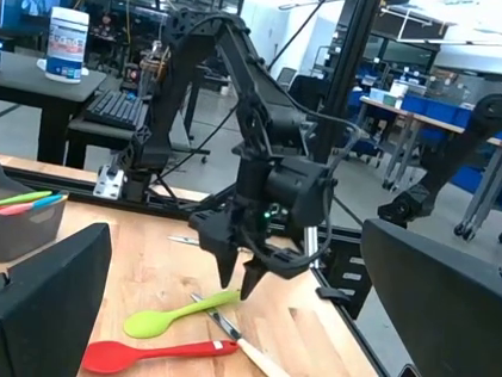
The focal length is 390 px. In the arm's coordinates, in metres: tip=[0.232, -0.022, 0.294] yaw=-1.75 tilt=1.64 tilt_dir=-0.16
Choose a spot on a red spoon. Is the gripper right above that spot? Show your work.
Red spoon: at (111, 357)
Going straight down, the gripper lands: below the picture
Gap right in the picture: about -0.042 m
Gap up in the picture: about 0.250 m
Picture right, in the arm's axes = (cos(yaw), sin(yaw)) = (cos(-1.75), sin(-1.75)) = (-0.178, -0.984)
Picture up, in the arm's axes = (-sin(yaw), cos(yaw)) = (0.984, -0.178)
Move = gap right * picture right + gap up * picture up = -0.042 * (-0.178, -0.984) + 0.250 * (0.984, -0.178) = (0.253, -0.003) m
New position = tip + move = (0.232, -0.022) + (0.253, -0.003) = (0.485, -0.025) m
Distance to move = sqrt(0.253^2 + (-0.003)^2) = 0.253 m
Lined up (within 0.02 m)? 0.253 >= 0.02, so no
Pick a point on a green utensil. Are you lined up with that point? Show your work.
Green utensil: at (148, 323)
Going straight down, the gripper lands: below the picture
Gap right in the picture: about -0.009 m
Gap up in the picture: about 0.325 m
Picture right, in the arm's axes = (cos(yaw), sin(yaw)) = (cos(-1.75), sin(-1.75)) = (-0.178, -0.984)
Picture up, in the arm's axes = (-sin(yaw), cos(yaw)) = (0.984, -0.178)
Move = gap right * picture right + gap up * picture up = -0.009 * (-0.178, -0.984) + 0.325 * (0.984, -0.178) = (0.321, -0.049) m
New position = tip + move = (0.232, -0.022) + (0.321, -0.049) = (0.553, -0.071) m
Distance to move = sqrt(0.321^2 + (-0.049)^2) = 0.325 m
Lined up (within 0.02 m)? 0.325 >= 0.02, so no
